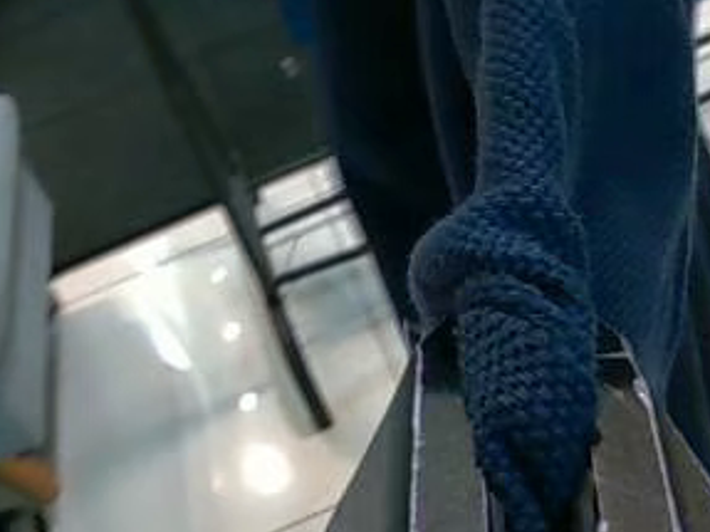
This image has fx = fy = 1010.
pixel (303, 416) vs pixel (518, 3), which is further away pixel (303, 416)
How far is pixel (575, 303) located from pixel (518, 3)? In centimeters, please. 3.2 centimetres
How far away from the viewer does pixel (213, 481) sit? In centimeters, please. 122.7 centimetres
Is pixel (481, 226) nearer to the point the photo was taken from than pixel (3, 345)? yes
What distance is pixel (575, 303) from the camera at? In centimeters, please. 8.1 centimetres
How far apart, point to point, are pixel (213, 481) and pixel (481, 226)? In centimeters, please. 118.6 centimetres
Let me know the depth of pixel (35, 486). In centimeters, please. 124.0 centimetres
